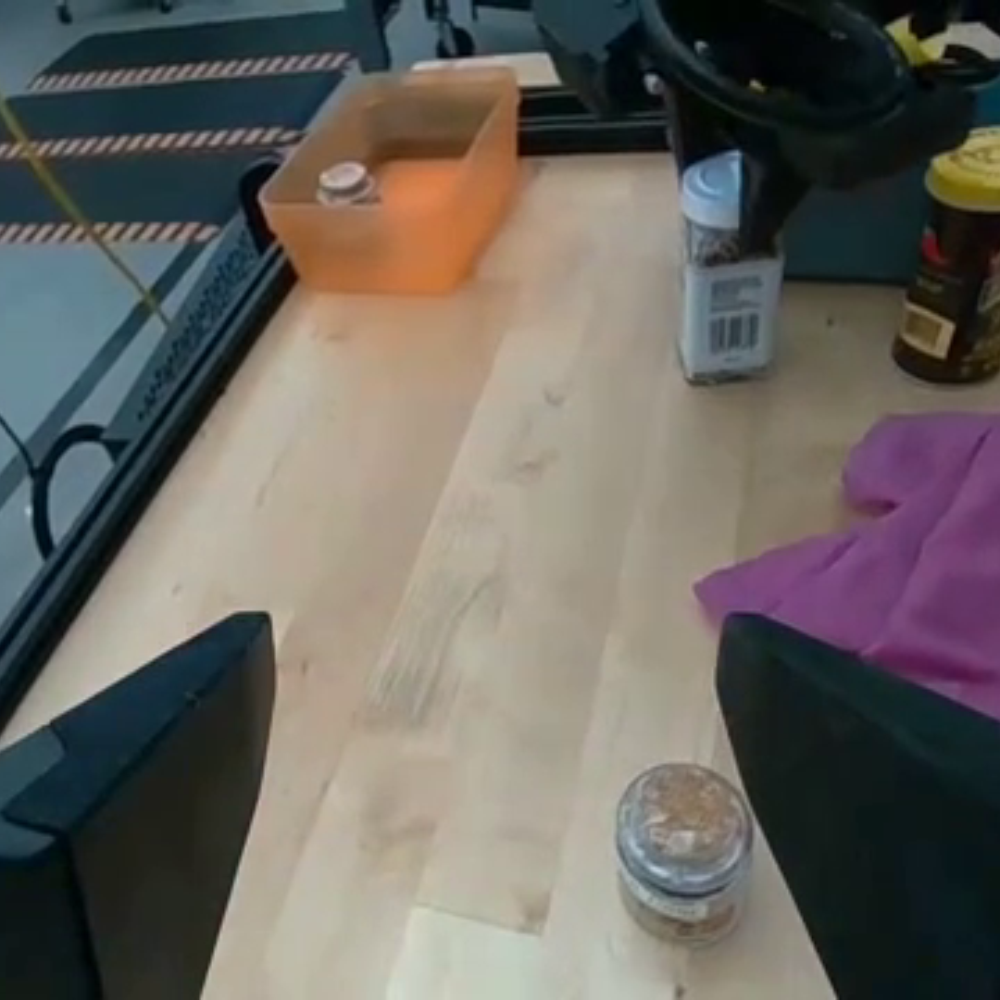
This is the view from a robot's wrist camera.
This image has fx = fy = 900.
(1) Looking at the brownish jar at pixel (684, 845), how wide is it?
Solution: 0.039 m.
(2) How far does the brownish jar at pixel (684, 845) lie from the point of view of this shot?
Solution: 0.258 m.
